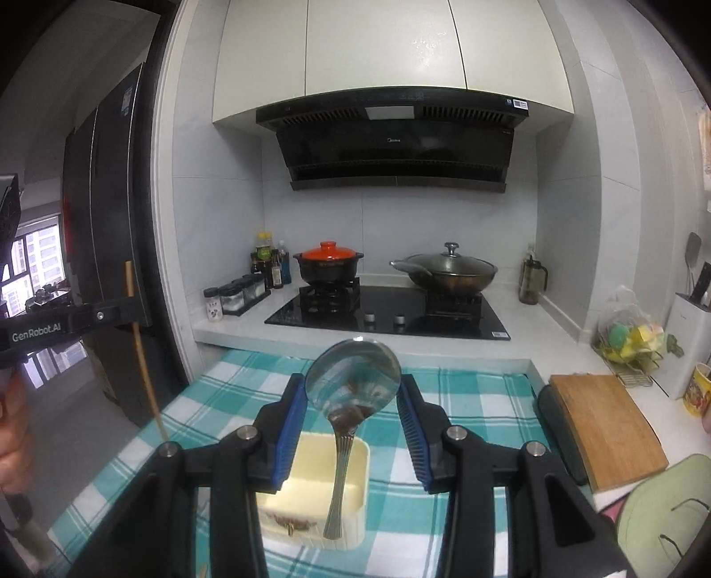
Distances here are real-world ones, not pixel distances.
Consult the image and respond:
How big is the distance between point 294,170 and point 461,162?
0.642 meters

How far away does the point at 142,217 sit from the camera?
613mm

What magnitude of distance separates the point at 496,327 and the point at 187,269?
966 millimetres

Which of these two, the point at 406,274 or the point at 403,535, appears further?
the point at 406,274

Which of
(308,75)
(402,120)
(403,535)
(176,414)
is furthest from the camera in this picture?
(402,120)

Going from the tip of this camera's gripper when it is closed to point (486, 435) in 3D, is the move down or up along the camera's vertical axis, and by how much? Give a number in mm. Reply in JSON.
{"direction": "down", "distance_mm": 204}

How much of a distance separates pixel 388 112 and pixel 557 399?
0.896 m

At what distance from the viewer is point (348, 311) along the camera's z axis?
2.900 ft

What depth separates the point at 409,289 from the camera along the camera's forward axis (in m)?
1.071

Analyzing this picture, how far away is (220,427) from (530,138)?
143.5 cm

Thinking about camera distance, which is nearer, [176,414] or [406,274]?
[176,414]

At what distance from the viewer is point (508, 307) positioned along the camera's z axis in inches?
34.79

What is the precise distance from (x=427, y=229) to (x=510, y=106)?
2.001 feet

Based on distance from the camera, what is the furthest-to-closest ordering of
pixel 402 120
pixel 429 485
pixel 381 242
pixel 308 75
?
pixel 381 242 > pixel 402 120 > pixel 308 75 > pixel 429 485

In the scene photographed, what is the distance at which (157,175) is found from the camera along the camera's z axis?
0.564m

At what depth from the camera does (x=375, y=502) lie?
332mm

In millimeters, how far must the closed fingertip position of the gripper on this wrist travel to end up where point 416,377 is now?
533

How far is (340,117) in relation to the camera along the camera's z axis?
0.744 metres

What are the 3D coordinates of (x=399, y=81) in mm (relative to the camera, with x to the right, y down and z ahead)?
(140, -642, 570)

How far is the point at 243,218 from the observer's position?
103.0 centimetres

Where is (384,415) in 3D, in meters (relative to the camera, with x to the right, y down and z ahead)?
(0.068, 0.215, 0.514)

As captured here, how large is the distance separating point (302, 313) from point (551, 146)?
1104 mm

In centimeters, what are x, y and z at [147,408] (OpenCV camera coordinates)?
(-101.7, 50.5, 102.0)

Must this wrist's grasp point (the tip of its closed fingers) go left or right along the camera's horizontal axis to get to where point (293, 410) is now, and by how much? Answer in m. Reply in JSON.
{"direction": "left", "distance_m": 0.021}

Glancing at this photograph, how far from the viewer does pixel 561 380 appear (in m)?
0.433

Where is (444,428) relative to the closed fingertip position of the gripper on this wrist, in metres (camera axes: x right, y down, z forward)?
(0.030, 0.003, -0.050)

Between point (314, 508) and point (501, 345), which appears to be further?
point (501, 345)
